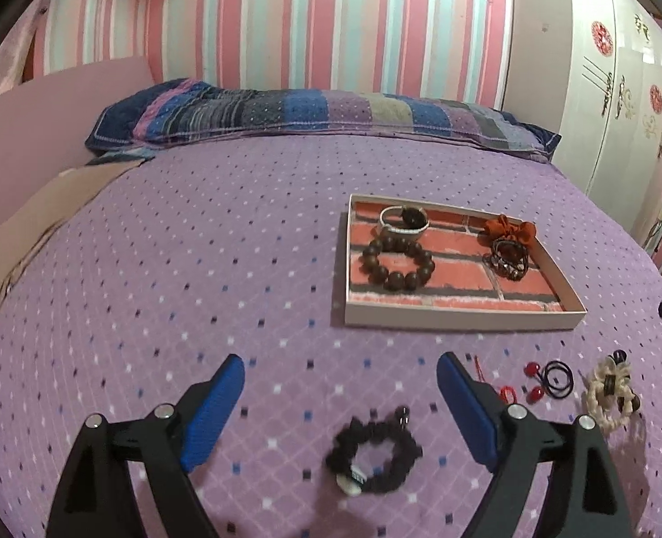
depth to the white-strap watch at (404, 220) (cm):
42.6
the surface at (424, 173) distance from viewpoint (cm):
65.3
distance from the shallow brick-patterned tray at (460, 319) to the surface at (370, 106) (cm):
95.3
